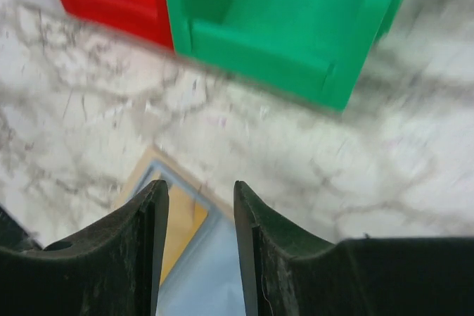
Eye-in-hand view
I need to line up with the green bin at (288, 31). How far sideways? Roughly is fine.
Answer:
Something like 6 cm right.
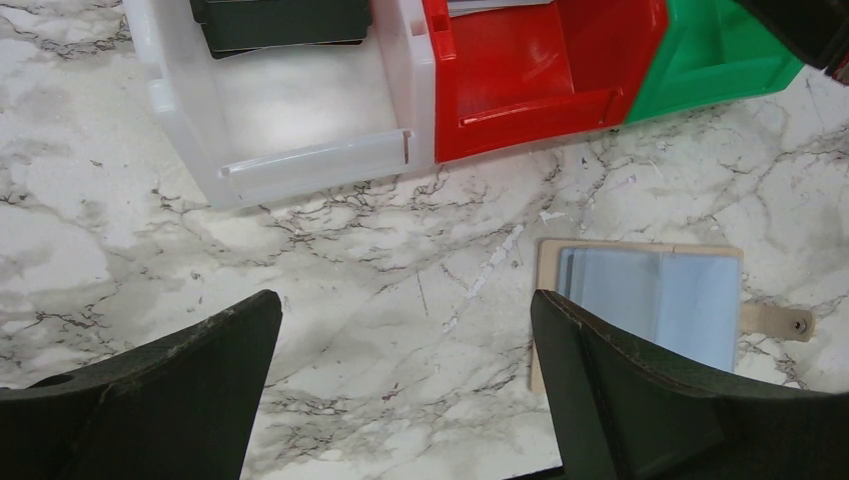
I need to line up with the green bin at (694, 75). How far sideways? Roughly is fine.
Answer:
Something like 16 cm right.
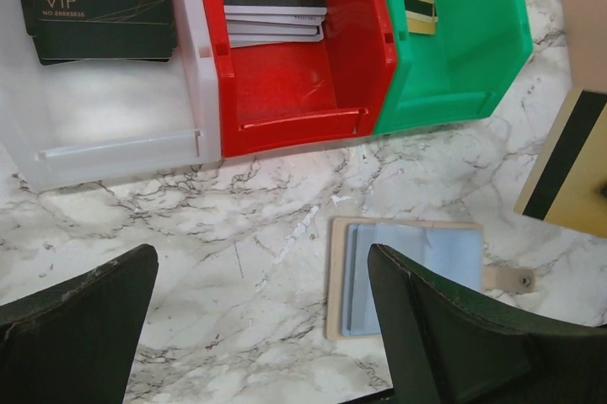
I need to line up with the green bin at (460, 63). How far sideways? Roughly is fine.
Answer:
Something like 17 cm right.
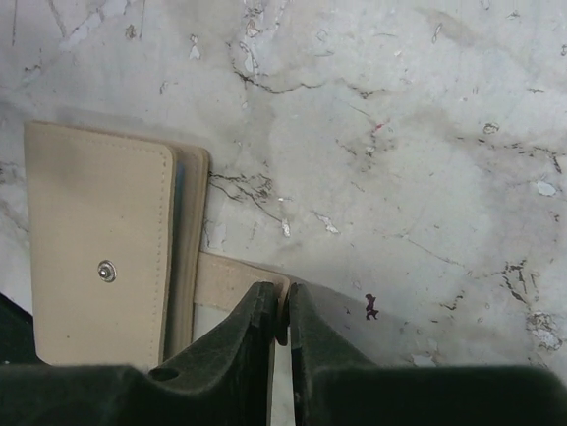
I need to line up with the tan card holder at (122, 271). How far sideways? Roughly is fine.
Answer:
Something like 6 cm left.
